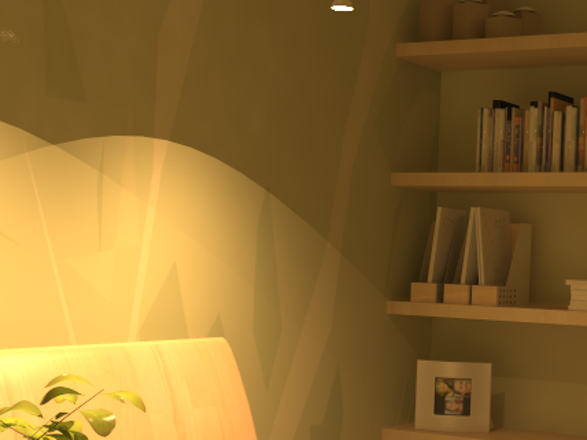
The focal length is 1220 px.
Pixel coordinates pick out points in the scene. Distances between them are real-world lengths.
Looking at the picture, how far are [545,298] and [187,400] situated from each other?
4.68 feet

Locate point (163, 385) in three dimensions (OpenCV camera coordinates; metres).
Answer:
(-0.29, 0.38, 2.79)

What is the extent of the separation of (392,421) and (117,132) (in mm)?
1483

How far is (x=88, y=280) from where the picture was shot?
9.03 feet

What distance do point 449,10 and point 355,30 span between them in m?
0.36

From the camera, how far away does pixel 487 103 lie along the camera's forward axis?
3.95m

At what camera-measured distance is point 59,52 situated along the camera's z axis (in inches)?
106

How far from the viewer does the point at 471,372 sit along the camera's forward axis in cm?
372

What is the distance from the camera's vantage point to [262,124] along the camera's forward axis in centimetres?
326

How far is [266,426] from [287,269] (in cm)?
43

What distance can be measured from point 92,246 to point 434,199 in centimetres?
156

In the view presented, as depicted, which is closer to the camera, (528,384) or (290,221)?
(290,221)

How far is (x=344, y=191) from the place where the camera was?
358 cm

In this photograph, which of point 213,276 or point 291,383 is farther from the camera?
point 291,383

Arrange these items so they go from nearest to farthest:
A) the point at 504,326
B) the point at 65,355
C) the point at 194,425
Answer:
the point at 65,355 → the point at 194,425 → the point at 504,326

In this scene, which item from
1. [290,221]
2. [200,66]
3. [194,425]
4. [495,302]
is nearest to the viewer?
[194,425]

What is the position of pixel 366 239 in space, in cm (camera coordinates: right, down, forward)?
(22, 6, 369)

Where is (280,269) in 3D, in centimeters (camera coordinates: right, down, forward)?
(-3, 13, 333)

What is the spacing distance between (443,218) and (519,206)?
0.28 metres

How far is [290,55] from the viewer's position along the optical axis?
336 cm

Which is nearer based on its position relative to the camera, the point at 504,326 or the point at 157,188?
the point at 157,188

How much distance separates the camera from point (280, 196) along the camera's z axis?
333 centimetres

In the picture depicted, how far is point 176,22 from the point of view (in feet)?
9.78
